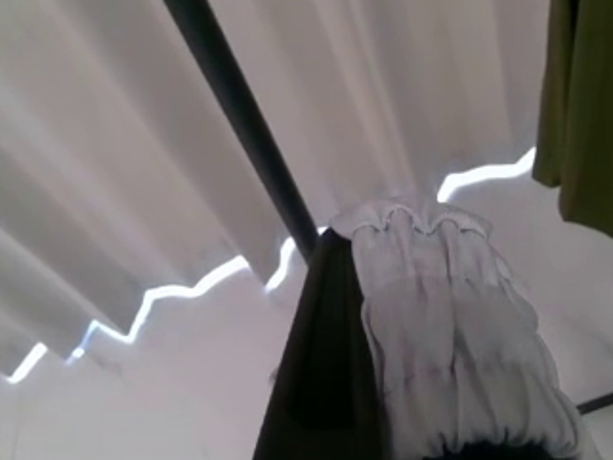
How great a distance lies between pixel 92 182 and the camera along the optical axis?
1.23m

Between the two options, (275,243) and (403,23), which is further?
(275,243)

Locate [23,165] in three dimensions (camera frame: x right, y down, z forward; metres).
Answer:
(-0.529, -0.121, 1.173)

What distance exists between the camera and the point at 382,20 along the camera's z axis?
111.5cm

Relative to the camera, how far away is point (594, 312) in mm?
1198

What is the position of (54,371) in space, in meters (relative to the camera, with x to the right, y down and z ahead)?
(-0.623, 0.351, 1.528)

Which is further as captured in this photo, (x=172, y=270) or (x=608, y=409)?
(x=172, y=270)

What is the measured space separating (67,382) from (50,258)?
0.36m

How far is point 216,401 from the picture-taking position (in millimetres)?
1344

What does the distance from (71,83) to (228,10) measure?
0.29 m

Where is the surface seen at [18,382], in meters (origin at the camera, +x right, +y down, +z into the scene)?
(-0.720, 0.383, 1.541)

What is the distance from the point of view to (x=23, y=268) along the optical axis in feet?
4.39

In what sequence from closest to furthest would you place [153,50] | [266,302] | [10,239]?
[153,50] → [10,239] → [266,302]

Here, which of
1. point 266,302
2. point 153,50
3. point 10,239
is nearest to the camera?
point 153,50

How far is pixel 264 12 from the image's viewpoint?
1.07 meters

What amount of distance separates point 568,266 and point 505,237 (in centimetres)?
14.5

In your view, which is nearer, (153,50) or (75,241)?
(153,50)

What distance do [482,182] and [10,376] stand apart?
4.121 feet

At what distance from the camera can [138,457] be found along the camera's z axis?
132.5 centimetres

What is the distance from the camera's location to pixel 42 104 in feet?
3.53

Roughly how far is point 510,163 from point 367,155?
34.9 cm

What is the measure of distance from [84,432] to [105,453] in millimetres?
84

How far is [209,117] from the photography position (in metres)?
1.20
